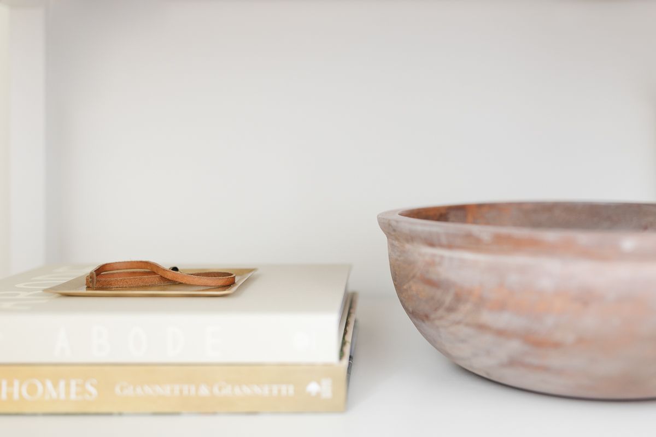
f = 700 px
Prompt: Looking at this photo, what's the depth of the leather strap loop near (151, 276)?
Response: 22.7 inches

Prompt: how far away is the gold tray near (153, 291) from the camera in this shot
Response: 20.6 inches

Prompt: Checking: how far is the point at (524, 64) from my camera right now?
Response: 29.9 inches

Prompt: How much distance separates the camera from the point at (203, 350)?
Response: 18.5 inches

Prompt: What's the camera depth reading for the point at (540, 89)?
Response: 29.9 inches

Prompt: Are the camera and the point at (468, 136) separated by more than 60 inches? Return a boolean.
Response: False

